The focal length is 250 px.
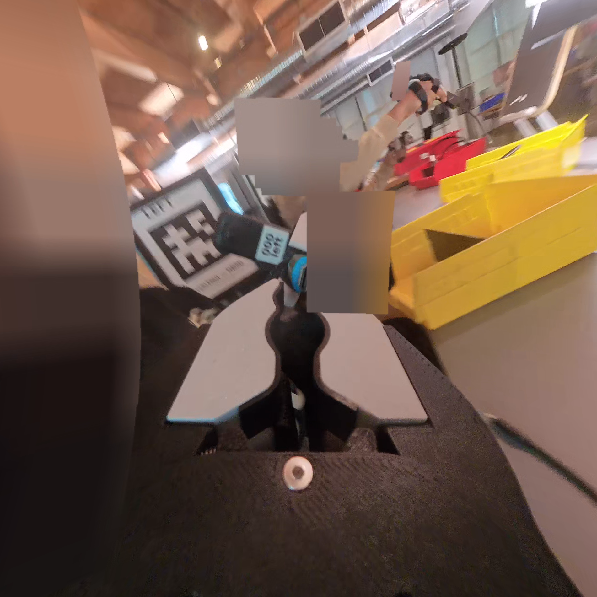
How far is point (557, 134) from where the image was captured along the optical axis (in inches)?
29.46

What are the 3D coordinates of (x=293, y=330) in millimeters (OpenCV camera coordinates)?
(-6, 35, 273)

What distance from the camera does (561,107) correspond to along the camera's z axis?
312.0 cm

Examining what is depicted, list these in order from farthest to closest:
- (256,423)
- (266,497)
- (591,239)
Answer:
(591,239)
(256,423)
(266,497)

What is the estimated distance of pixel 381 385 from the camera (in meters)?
0.072

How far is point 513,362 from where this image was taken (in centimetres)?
27.8

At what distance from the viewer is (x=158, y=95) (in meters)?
3.766

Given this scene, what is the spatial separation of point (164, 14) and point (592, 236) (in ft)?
15.175

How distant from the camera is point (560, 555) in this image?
15.8cm

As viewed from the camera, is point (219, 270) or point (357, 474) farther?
point (219, 270)

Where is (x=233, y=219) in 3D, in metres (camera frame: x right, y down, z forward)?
(-0.068, -0.082, 0.262)

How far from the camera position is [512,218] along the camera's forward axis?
0.483m

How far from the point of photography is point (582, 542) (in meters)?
0.158

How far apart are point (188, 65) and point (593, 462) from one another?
5588 mm

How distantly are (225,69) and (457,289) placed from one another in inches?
217.02

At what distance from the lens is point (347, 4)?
3365 millimetres

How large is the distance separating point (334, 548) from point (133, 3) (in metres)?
4.499

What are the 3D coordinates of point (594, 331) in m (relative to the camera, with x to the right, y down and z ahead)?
(0.312, 0.035, 0.269)

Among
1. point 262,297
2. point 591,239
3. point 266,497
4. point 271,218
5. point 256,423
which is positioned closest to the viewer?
point 266,497

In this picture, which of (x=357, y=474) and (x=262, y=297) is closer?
(x=357, y=474)

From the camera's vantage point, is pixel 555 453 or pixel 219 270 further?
pixel 219 270

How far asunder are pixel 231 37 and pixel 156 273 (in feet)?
16.543

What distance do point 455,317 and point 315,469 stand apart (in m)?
0.394
